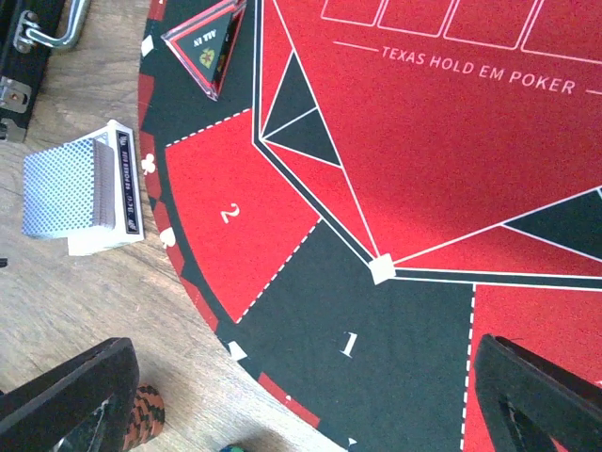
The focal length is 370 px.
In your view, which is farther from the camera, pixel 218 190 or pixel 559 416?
pixel 218 190

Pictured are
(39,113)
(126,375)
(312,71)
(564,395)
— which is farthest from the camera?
(39,113)

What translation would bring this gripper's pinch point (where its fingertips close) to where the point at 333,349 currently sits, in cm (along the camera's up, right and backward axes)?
(-3.5, 1.8, -11.0)

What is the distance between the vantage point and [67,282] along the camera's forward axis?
316 millimetres

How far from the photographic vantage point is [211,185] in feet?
0.817

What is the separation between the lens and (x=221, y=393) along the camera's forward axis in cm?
24.0

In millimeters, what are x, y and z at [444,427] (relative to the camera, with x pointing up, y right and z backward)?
(-99, 71, -178)

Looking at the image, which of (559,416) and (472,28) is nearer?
(559,416)

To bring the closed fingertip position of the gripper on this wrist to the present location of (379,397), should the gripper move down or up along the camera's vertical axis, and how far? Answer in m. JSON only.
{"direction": "down", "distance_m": 0.056}

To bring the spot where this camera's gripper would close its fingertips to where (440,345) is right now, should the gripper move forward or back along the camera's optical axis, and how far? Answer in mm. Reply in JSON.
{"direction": "forward", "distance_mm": 86}

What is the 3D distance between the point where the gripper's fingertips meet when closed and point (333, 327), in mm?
114

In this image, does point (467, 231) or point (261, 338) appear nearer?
point (467, 231)

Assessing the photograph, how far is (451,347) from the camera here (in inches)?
7.04

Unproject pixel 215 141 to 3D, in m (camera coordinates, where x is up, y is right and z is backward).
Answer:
(0.057, -0.057, -0.249)

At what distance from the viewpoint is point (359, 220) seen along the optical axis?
0.664 ft

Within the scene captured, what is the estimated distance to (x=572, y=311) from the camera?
0.519ft

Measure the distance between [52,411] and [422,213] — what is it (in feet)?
0.552

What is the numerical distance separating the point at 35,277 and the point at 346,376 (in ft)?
1.003

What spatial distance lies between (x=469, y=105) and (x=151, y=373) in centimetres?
27.0

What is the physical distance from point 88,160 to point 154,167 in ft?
0.142

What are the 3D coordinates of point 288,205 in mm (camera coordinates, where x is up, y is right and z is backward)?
(12, -7, -222)

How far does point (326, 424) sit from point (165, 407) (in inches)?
4.97

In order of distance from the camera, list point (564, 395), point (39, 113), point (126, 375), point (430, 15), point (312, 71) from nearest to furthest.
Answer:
point (564, 395) → point (126, 375) → point (430, 15) → point (312, 71) → point (39, 113)

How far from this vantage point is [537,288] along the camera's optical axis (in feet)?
0.539

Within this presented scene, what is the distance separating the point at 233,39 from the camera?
247mm

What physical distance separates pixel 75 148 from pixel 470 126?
0.254 m

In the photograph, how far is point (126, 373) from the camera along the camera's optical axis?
0.090m
